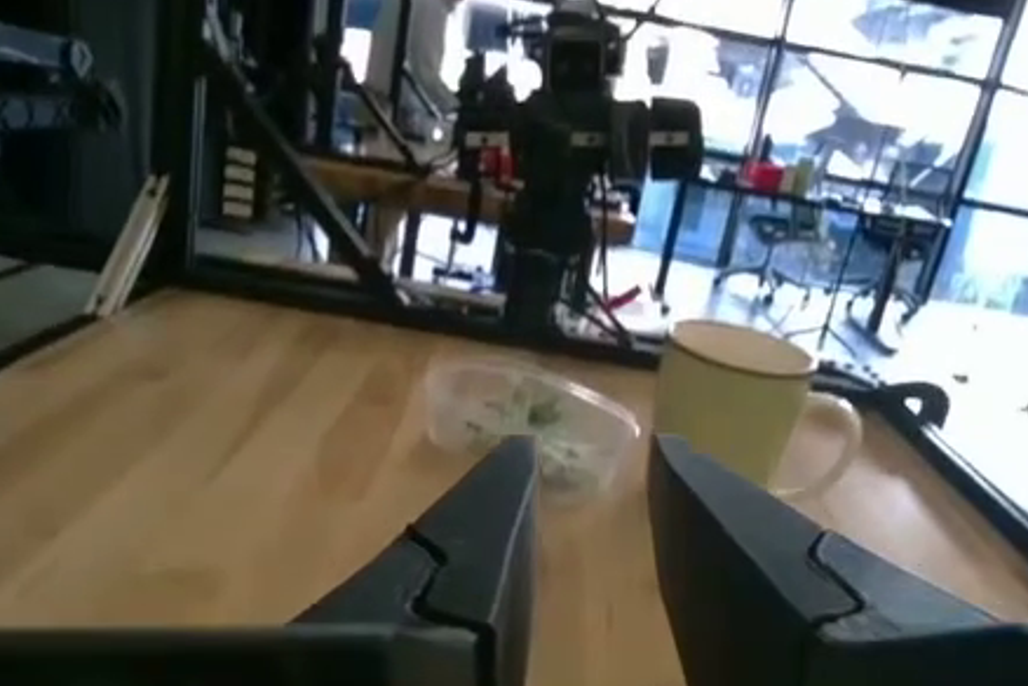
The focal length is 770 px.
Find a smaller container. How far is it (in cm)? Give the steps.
Location: (498, 398)
Endpoints: (425, 382), (622, 458)
Size in pixels = sqrt((622 - 425)^2 + (458 - 382)^2) = 211 px
Real size: about 14.7 cm
Distance = focal length * real size / size in pixels = 770 * 14.7 / 211 = 53.6 cm
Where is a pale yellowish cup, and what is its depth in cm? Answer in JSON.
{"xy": [738, 395], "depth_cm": 44.0}
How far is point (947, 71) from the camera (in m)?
4.115
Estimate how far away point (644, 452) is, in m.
0.581
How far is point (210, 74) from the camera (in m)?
0.704
